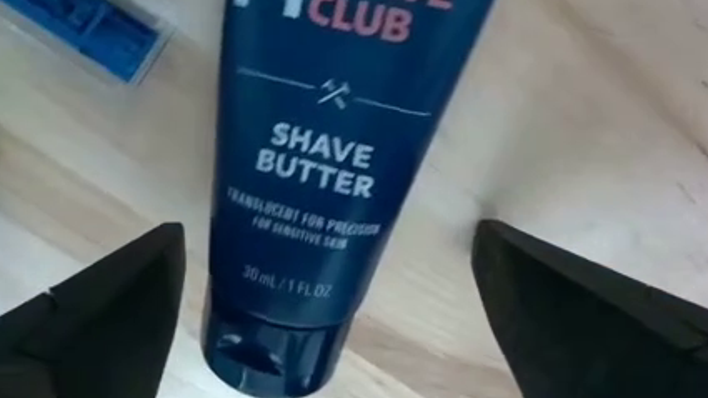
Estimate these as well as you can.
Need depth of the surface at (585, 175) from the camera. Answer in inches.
4 in
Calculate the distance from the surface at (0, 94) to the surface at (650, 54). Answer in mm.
122 mm
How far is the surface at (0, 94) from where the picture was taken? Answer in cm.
10 cm
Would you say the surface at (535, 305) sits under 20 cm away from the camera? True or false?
true
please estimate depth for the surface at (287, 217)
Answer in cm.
9 cm
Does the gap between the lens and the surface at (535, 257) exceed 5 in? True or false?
false
